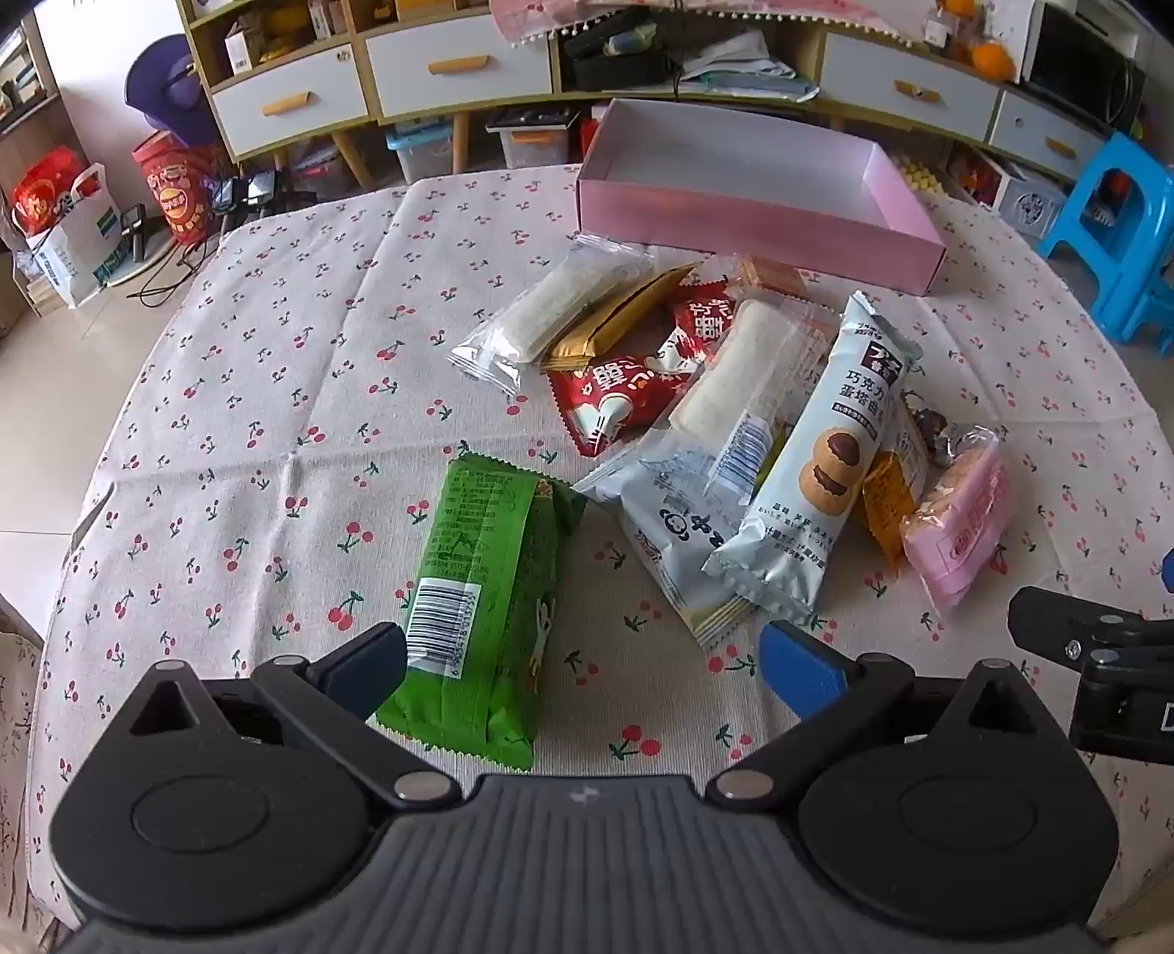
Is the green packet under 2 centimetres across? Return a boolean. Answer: False
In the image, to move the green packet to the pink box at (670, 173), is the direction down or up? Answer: up
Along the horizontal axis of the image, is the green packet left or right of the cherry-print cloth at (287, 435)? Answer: right
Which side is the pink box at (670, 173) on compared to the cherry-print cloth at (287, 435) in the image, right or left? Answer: right
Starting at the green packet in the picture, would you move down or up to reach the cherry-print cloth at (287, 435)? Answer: up
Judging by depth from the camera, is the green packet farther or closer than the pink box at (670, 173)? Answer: closer
